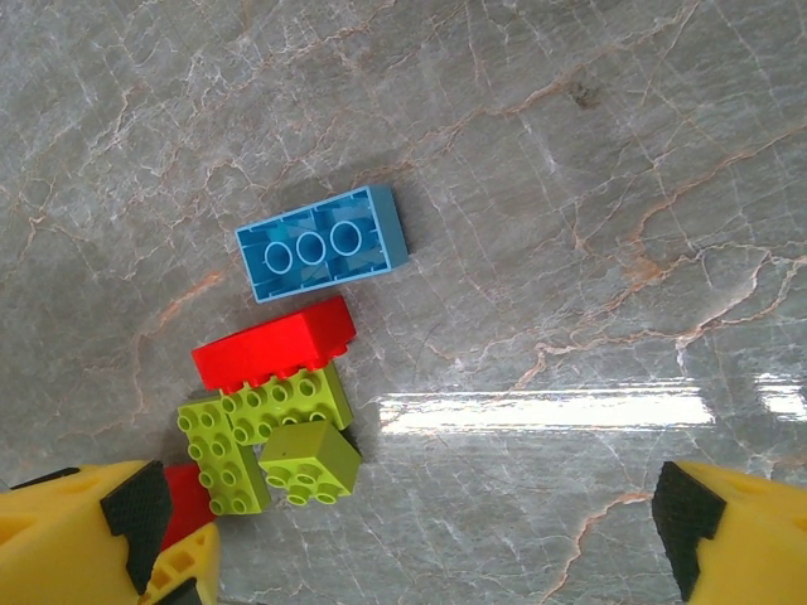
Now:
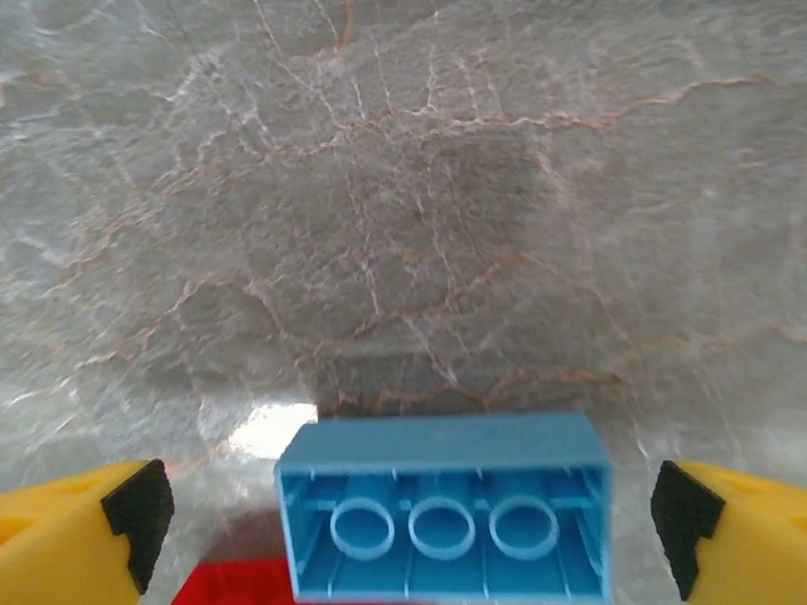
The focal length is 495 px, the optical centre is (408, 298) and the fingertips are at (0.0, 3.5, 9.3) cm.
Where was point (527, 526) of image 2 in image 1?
[349, 238]
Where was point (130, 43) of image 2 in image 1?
[168, 59]
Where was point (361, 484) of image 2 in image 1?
[274, 234]
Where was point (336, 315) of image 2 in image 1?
[271, 167]
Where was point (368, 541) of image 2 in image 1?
[282, 264]
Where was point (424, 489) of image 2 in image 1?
[300, 229]
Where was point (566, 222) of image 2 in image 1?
[361, 84]
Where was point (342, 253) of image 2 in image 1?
[268, 133]
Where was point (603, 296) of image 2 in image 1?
[388, 119]
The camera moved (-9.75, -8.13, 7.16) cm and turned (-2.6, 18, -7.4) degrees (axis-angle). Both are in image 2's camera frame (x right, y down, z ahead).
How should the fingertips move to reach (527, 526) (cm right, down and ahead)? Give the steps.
Same point in image 1: (349, 238)
Lens distortion: small
With the camera's turn undone = (349, 238) rotated by (2.6, -18, 7.4) degrees = (190, 190)
Disparity in x = 190 − 527 = -337 px
Pixels from centre = 190 − 408 = -218 px
Depth = (focal length × move right − pixels from centre × move ahead) / disparity = (495 × (-9.75) − (-218) × 7.16) / (-337) = (-4826.25 − (-1560.88)) / (-337) = -3265.37 / (-337) = 9.7 cm
Right of the camera = (x − centre x) × depth / focal length = (527 − 408) × 9.7 / 495 = 2.3 cm
Down from the camera = (y − centre y) × depth / focal length = (526 − 298) × 9.7 / 495 = 4.5 cm
From the fingertips = (right, down, depth) − fingertips = (2.3, 4.5, 9.7) − (0.0, 3.5, 9.3) = (2.3, 1.0, 0.4) cm
Is that point where the fingertips would close? maybe
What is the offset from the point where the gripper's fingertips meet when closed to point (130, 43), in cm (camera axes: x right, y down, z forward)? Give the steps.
Same point in image 1: (168, 59)
Lens distortion: small
With the camera's turn undone = (168, 59) rotated by (2.6, -18, 7.4) degrees = (-31, -80)
Disparity in x = -31 − 130 = -161 px
Pixels from centre = -31 − 408 = -439 px
Depth = (focal length × move right − pixels from centre × move ahead) / disparity = (495 × (-9.75) − (-439) × 7.16) / (-161) = (-4826.25 − (-3143.24)) / (-161) = -1683.01 / (-161) = 10.5 cm
Right of the camera = (x − centre x) × depth / focal length = (130 − 408) × 10.5 / 495 = -5.9 cm
Down from the camera = (y − centre y) × depth / focal length = (43 − 298) × 10.5 / 495 = -5.4 cm
From the fingertips = (right, down, depth) − fingertips = (-5.9, -5.4, 10.5) − (0.0, 3.5, 9.3) = (-5.9, -8.9, 1.2) cm
Is that point where the fingertips would close? no
